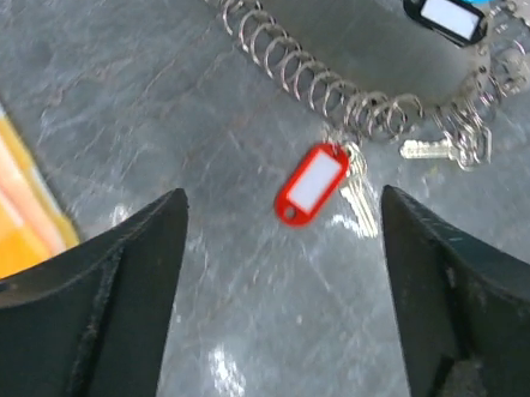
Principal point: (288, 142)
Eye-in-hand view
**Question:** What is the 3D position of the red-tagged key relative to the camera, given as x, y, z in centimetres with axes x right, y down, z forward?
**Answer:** (1.8, 1.4, 24.4)

